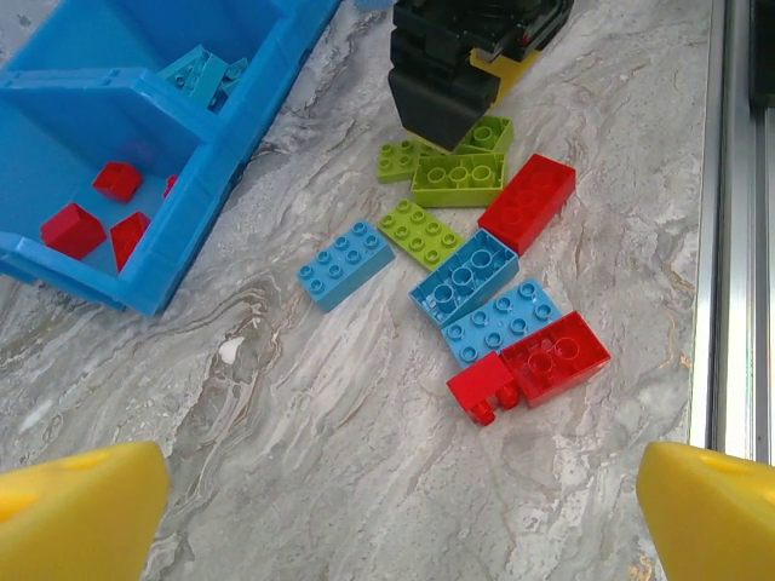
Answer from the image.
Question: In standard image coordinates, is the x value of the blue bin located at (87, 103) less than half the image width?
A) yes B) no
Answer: A) yes

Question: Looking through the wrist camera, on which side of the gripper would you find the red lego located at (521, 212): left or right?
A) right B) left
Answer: A) right

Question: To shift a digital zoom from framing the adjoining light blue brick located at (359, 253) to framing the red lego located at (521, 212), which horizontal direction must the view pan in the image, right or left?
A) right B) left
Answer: A) right

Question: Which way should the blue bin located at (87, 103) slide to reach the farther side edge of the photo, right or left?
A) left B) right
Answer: B) right

